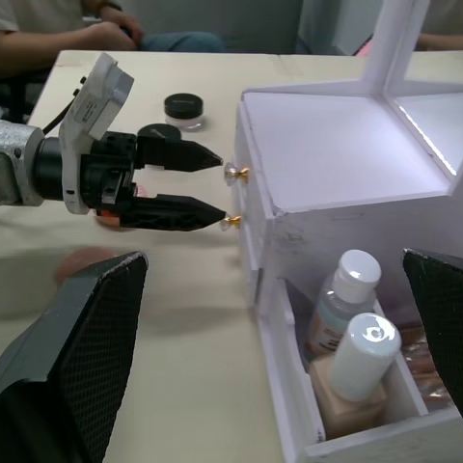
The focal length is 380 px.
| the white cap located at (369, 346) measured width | 2.3 centimeters |
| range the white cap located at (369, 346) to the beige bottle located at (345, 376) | 2.4 centimeters |
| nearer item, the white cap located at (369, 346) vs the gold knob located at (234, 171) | the white cap |
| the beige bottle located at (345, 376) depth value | 18.4 centimeters |
